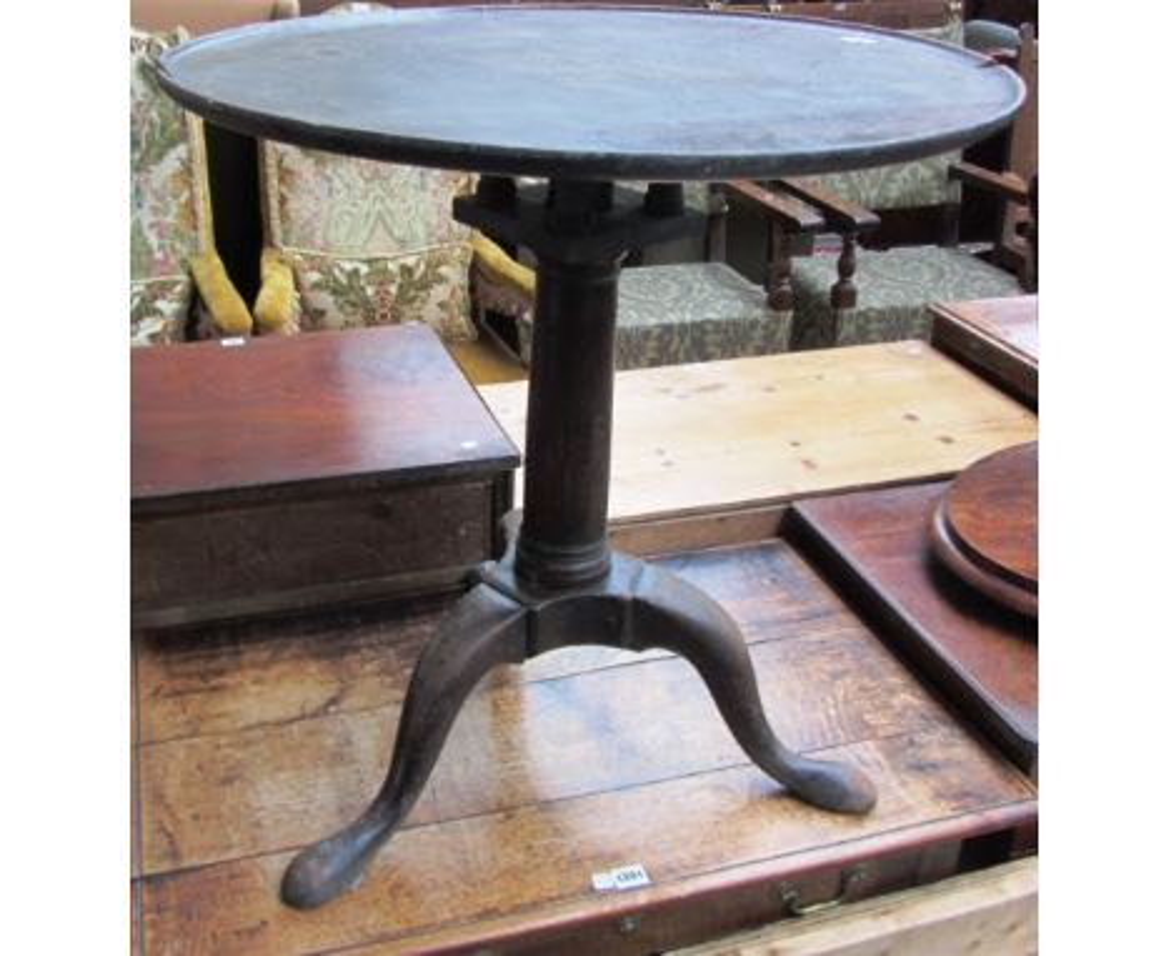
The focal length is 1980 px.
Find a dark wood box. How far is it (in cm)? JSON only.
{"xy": [306, 476], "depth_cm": 187.0}
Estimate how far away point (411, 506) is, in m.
1.93
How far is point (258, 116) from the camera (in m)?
1.42
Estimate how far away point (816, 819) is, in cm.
177.9
